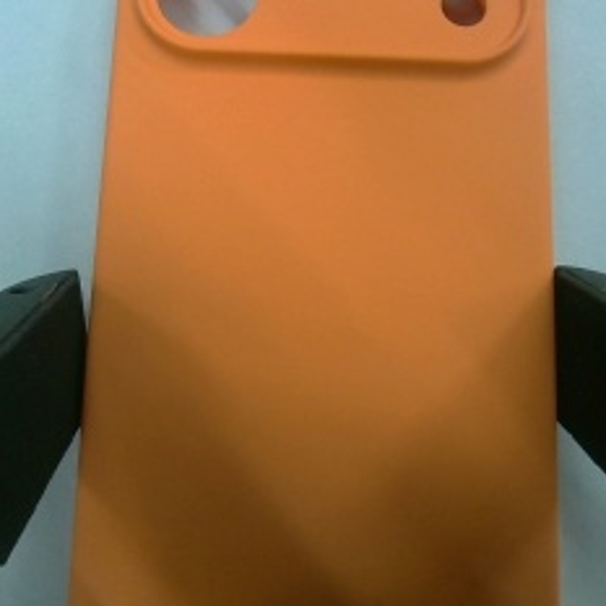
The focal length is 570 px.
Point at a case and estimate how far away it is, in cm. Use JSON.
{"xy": [321, 323], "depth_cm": 8.3}
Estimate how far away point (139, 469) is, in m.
0.08
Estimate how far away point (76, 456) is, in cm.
8.9
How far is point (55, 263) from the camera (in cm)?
10.1
